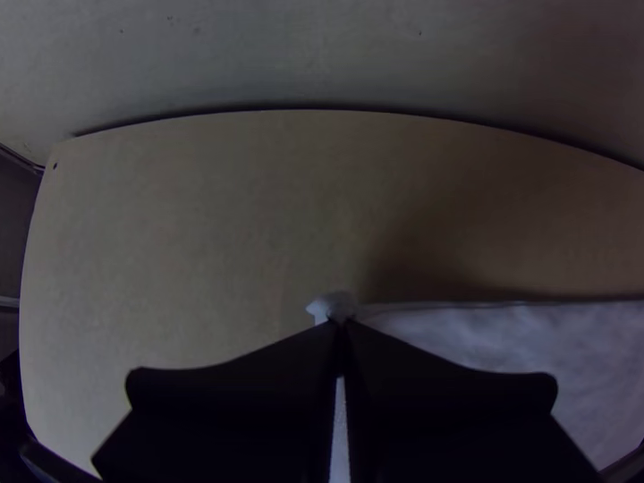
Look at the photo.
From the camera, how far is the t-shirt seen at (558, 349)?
It's 5.3 inches away.
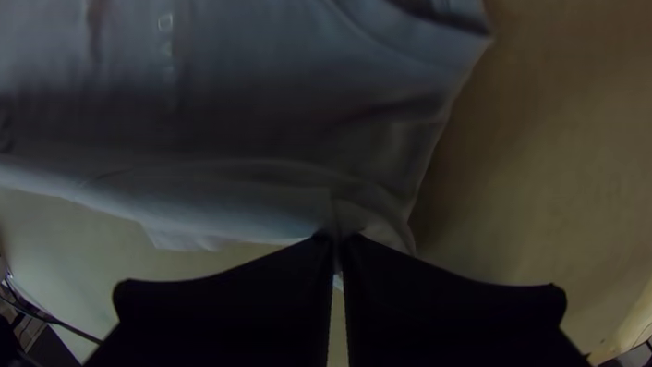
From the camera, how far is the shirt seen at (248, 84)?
It's 6.2 inches away.
